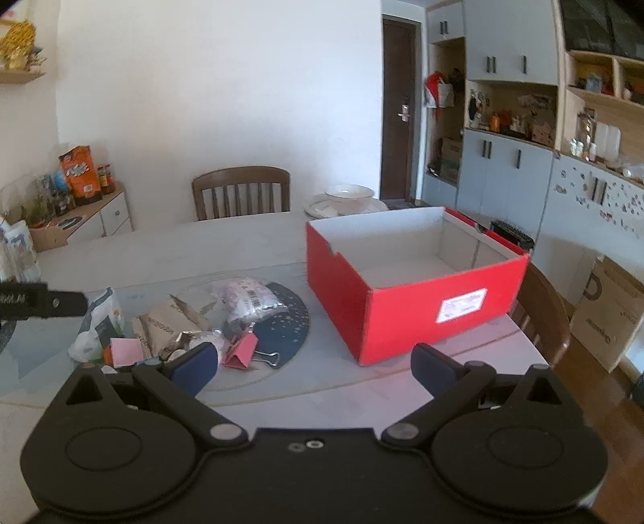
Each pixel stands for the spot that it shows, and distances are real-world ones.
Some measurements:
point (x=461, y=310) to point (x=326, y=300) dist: 18.9 centimeters
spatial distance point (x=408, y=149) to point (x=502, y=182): 140.9 centimeters
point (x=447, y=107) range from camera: 257.7 centimeters
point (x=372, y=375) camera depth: 33.4 centimeters
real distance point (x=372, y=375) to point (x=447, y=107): 320.6 centimeters
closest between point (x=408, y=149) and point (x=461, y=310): point (x=461, y=310)
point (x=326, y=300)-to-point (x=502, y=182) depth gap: 152.8 centimeters
